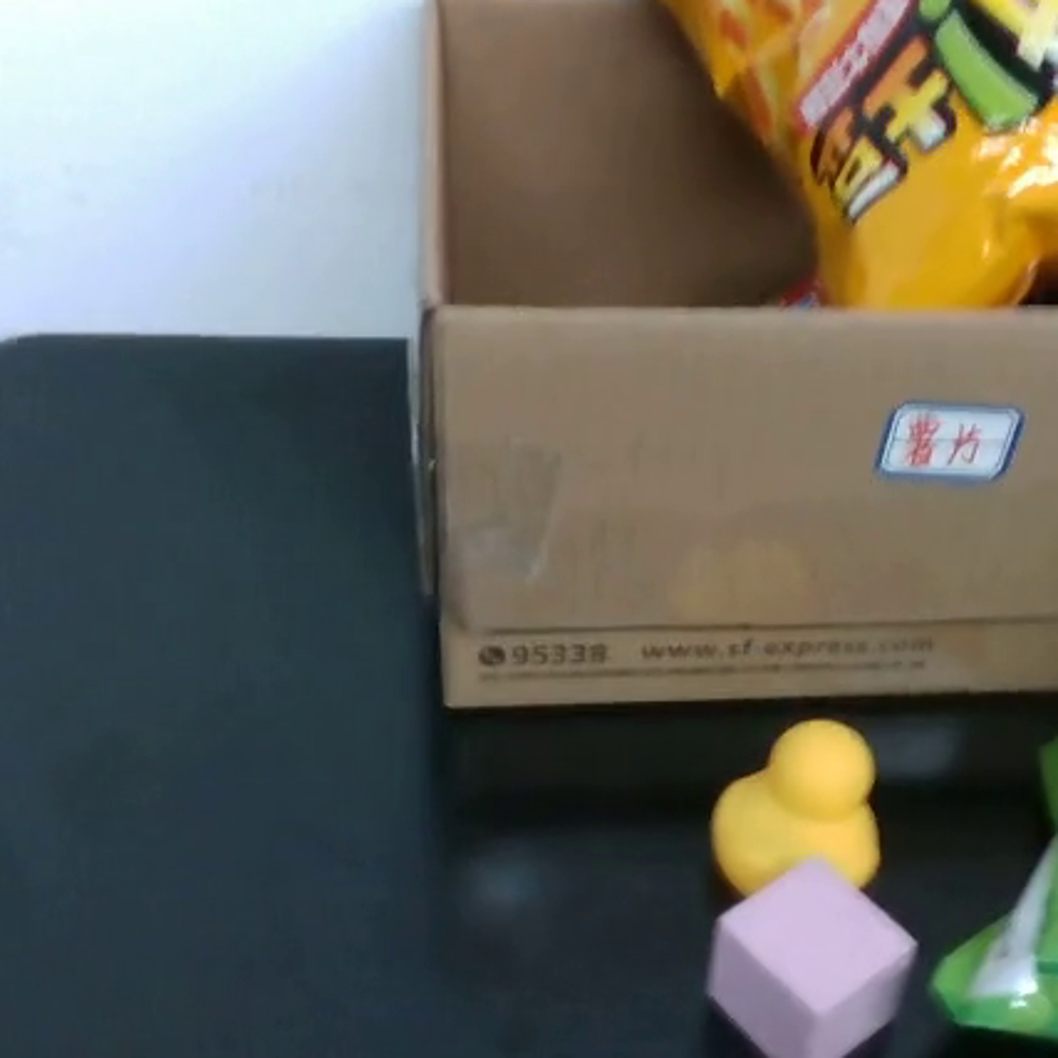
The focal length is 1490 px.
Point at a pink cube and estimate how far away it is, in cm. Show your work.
Position in the image: (811, 965)
Edge pixels: (744, 902), (874, 1032)
Span in the image = sqrt((874 - 744)**2 + (1032 - 902)**2) = 184 px
Physical span ~ 4.7 cm
Distance from the camera = focal length * physical span / span in the image = 1490 * 4.7 / 184 = 38.1 cm
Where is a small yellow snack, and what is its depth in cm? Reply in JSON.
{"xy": [970, 137], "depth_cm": 40.0}
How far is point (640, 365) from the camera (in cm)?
38.3
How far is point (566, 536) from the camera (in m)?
0.42
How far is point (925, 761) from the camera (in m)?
0.47
